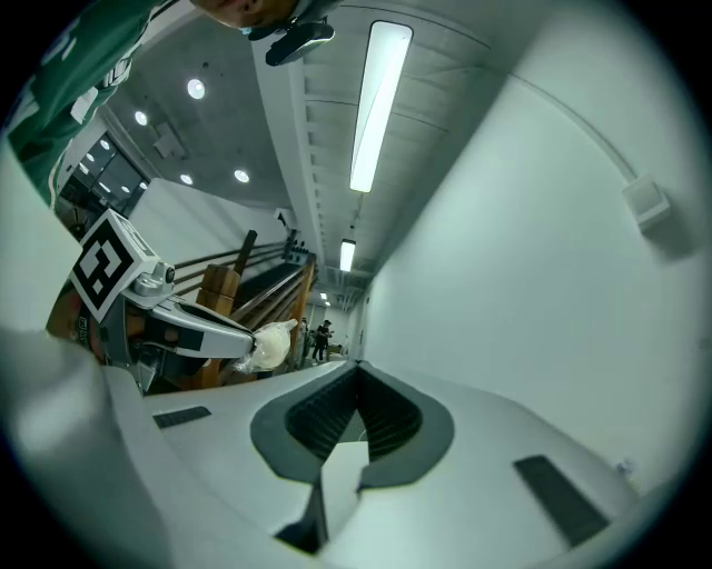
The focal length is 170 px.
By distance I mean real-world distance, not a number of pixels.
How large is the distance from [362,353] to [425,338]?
2.500 meters

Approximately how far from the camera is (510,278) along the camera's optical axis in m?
0.433

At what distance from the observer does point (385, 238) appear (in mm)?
2595

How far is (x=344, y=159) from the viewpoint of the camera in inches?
54.93

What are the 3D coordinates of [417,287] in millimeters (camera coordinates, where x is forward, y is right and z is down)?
(1229, 458, 46)

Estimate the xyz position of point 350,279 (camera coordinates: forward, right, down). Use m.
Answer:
(3.927, -0.152, -0.041)

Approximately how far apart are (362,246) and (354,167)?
6.127ft

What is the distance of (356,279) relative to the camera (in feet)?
12.879

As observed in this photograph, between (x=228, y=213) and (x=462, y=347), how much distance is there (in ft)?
11.394

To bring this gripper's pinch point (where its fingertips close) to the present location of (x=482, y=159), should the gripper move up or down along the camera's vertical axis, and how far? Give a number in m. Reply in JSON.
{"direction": "up", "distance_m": 0.637}

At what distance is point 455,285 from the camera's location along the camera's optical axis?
0.752m

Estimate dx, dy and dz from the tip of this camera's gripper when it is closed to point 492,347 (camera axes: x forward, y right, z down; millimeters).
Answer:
(346, 461, 170)

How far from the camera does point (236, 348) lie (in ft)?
0.420

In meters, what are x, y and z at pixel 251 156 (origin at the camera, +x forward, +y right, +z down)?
(2.073, -1.713, -2.037)

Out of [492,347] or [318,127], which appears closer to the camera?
[492,347]

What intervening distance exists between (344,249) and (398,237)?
82.9 cm

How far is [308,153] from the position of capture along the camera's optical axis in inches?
52.14

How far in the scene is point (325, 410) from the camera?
7.3 centimetres

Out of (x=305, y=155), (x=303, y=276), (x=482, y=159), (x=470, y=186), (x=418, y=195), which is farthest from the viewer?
(x=303, y=276)

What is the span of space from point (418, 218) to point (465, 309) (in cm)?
105.3

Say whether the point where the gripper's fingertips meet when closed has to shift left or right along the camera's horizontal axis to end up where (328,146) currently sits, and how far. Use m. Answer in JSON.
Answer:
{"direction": "left", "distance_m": 0.254}

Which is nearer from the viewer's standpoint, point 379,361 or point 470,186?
point 470,186

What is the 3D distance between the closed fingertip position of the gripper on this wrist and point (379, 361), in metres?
1.959

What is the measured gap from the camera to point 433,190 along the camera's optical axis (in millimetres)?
1157

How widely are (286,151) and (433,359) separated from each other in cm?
184.8

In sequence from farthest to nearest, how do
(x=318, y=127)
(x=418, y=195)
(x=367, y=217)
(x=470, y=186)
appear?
(x=367, y=217) > (x=418, y=195) > (x=318, y=127) > (x=470, y=186)

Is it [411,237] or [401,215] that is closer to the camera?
[411,237]
